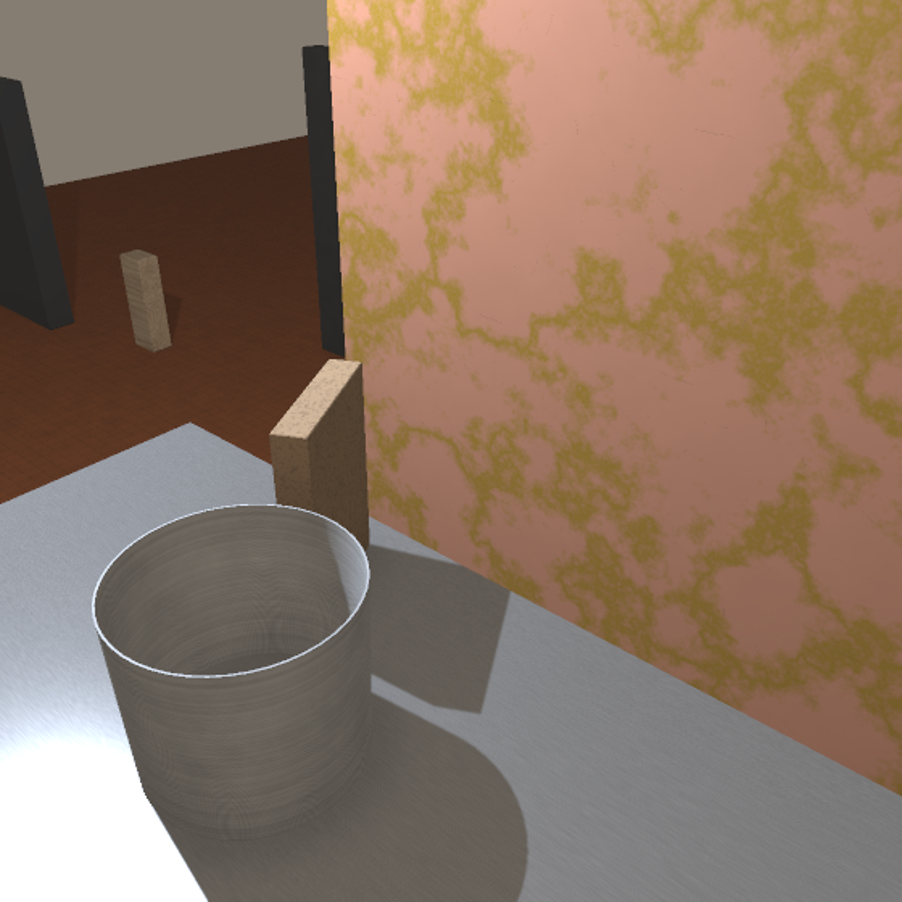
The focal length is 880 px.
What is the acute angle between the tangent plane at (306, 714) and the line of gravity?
about 1 degree
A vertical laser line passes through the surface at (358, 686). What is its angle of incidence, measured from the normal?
about 88 degrees
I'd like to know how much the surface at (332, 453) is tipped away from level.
about 90 degrees
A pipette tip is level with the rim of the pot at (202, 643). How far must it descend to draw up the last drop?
about 13.8 cm
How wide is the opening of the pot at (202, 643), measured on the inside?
about 16.5 cm
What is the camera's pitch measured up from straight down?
about 59 degrees
